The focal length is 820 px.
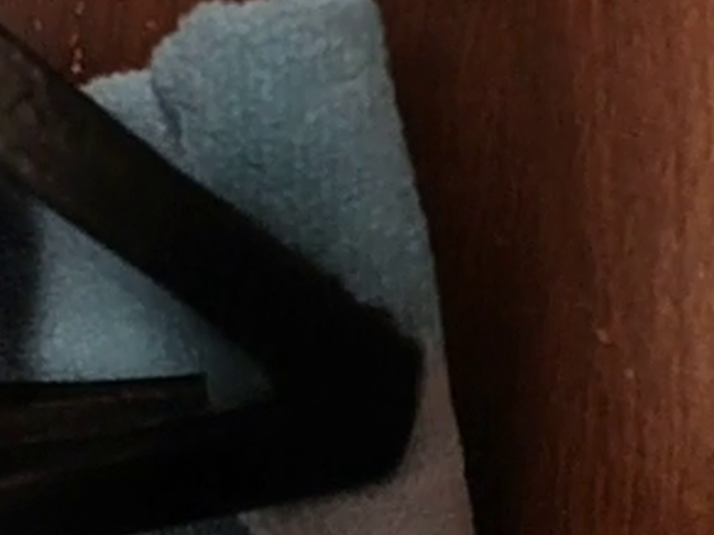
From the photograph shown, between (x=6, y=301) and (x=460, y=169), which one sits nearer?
(x=460, y=169)

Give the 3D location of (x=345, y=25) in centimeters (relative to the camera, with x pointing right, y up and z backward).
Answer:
(-0.1, 2.5, -8.4)

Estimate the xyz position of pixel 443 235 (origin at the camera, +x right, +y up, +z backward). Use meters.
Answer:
(0.011, 0.004, -0.103)

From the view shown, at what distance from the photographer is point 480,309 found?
0.102 meters

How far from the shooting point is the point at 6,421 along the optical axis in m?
0.090

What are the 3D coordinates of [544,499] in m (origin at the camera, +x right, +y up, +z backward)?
(0.023, -0.030, -0.100)

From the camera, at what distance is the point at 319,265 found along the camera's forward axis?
0.281 feet

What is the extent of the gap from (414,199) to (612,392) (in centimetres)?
3.4

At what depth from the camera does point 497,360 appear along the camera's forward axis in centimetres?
10.1

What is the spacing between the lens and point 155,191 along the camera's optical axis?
0.235 ft

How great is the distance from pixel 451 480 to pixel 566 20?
0.057 m

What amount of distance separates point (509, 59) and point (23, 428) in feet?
0.243

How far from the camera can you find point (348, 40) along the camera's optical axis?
0.084 meters

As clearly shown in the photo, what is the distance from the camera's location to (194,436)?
0.079 meters

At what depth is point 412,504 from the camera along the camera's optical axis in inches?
3.58

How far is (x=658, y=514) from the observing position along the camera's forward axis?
0.094 metres

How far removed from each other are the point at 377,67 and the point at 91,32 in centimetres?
6.2

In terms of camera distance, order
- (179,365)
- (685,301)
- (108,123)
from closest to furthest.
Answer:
(108,123), (685,301), (179,365)

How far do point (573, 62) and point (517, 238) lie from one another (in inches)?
0.90

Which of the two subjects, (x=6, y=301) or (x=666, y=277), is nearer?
(x=666, y=277)

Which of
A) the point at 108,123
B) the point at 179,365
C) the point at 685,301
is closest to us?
the point at 108,123

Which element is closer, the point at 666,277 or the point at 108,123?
the point at 108,123

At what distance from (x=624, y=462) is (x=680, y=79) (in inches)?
1.86
